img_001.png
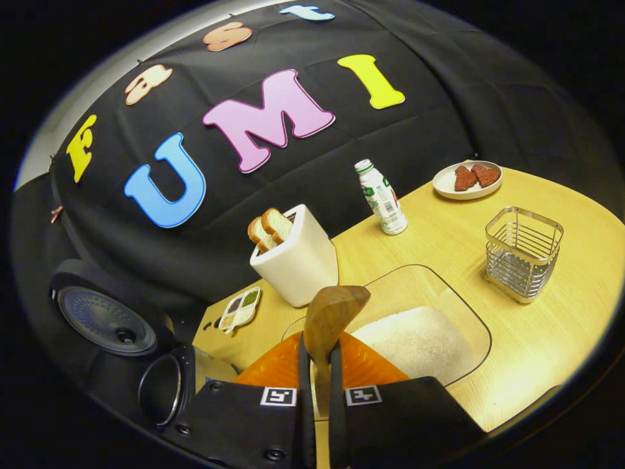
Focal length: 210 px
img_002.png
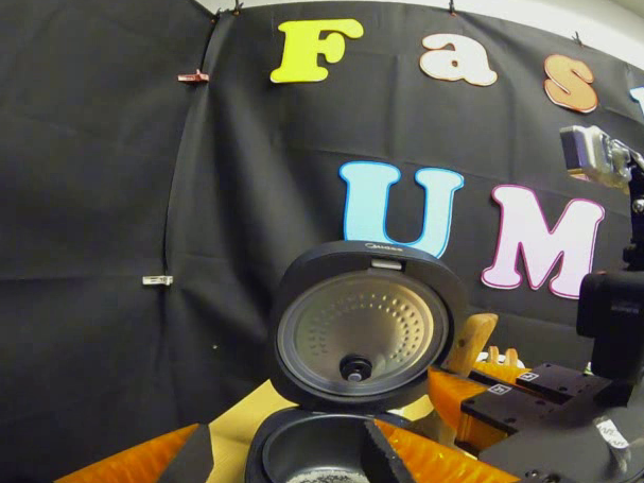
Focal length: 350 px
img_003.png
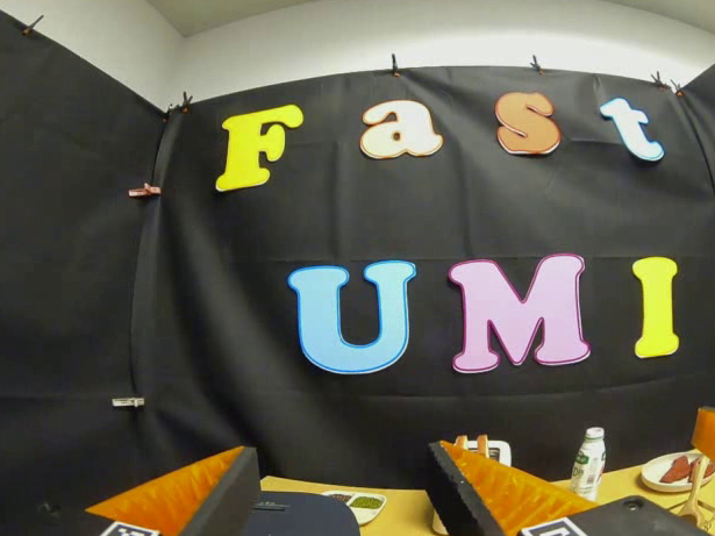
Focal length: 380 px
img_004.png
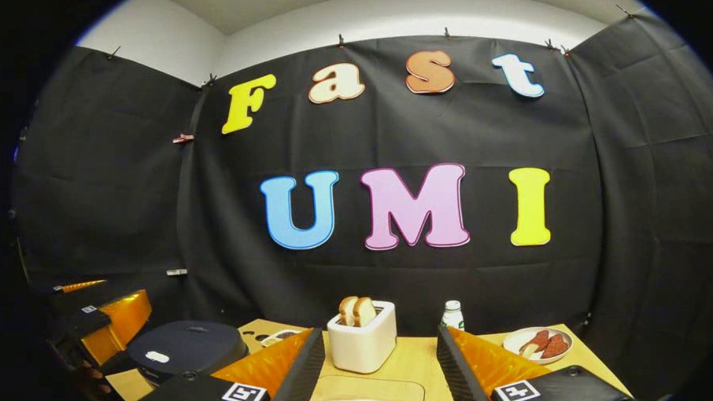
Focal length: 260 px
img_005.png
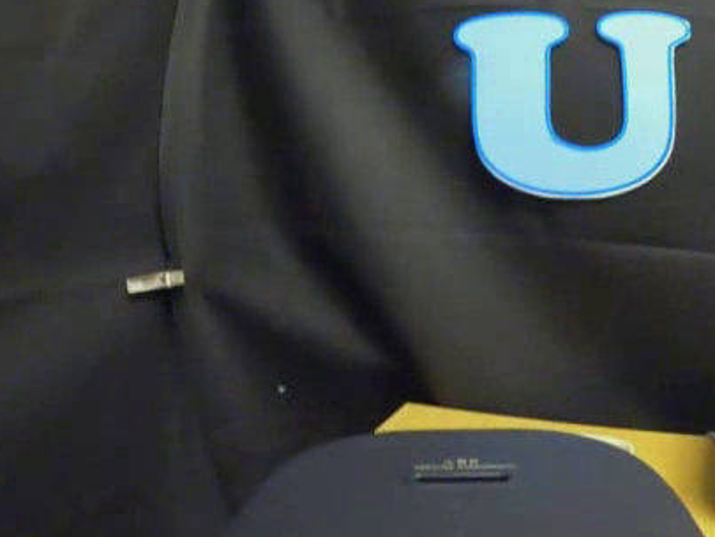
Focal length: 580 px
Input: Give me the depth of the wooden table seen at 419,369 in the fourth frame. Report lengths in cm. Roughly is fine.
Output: 49 cm
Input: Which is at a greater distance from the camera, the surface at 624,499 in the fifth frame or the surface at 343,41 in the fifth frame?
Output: the surface at 343,41 in the fifth frame
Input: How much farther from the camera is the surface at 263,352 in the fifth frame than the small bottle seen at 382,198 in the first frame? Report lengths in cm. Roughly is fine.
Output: 54 cm
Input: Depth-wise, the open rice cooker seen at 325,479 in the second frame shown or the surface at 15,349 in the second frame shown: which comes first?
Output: the open rice cooker seen at 325,479 in the second frame shown
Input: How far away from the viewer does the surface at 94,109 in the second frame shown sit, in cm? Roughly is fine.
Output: 65 cm
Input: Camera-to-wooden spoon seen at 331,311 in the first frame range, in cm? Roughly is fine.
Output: 10 cm
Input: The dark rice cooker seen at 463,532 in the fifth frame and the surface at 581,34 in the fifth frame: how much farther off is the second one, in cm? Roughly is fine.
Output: 48 cm
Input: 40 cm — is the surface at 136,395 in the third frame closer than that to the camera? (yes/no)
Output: no
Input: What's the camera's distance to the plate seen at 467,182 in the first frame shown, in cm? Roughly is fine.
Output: 43 cm
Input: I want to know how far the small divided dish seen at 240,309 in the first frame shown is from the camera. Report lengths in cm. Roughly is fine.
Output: 53 cm
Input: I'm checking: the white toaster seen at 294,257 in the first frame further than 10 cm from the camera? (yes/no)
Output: yes
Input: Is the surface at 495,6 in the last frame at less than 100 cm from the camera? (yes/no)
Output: yes
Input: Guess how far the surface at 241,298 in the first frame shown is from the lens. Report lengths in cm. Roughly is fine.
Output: 59 cm
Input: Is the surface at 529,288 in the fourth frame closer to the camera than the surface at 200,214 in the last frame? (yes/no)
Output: yes
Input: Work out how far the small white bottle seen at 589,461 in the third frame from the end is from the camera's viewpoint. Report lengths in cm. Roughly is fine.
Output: 52 cm
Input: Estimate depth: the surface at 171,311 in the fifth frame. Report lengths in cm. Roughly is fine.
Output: 96 cm
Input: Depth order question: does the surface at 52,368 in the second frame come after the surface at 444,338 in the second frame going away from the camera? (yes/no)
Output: yes
